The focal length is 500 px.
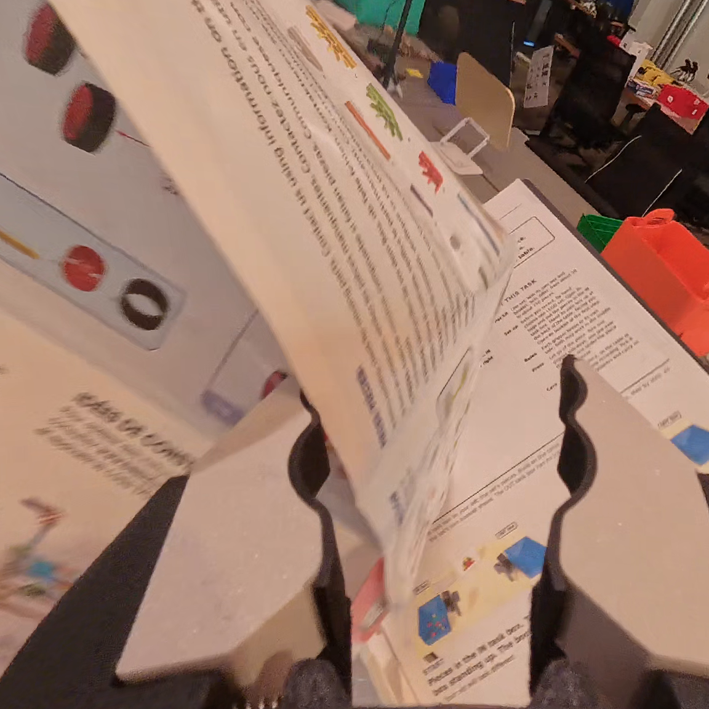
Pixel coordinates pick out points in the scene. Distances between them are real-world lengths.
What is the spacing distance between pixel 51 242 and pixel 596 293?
33.6cm

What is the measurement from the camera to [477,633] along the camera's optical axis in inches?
11.94

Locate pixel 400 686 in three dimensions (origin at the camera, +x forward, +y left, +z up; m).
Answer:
(0.305, -0.032, -0.219)

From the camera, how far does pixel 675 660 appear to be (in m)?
0.051

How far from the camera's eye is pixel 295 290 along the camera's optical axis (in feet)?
0.329

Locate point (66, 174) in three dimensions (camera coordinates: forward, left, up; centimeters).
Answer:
(12.0, 5.7, 3.6)

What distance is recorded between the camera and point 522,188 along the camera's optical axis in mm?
418

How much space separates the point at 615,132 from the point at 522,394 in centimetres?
424.1

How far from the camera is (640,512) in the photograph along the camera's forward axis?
0.236 feet

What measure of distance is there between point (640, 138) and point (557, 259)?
2582mm

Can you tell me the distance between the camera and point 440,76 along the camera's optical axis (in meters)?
2.505

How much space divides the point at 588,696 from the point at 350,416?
7.8 cm

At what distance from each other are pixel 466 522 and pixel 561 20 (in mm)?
4961

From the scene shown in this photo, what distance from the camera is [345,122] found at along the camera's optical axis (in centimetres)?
14.9

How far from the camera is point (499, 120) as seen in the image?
6.256 feet

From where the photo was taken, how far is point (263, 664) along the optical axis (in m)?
0.064

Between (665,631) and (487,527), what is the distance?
0.942ft

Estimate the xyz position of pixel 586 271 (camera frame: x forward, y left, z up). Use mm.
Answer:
(362, -181, 64)
